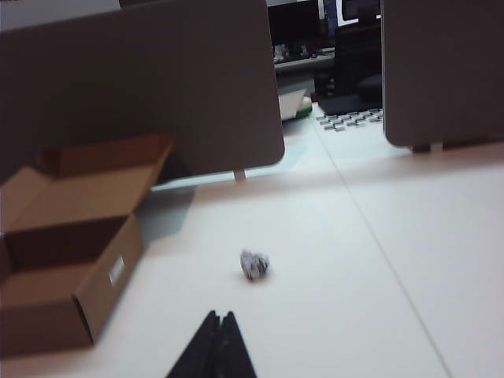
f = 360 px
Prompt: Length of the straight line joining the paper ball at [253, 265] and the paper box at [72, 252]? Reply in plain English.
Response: I'd say 29.6cm.

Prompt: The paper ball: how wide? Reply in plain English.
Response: About 3.6cm across.

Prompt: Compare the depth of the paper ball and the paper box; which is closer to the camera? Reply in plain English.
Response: The paper ball.

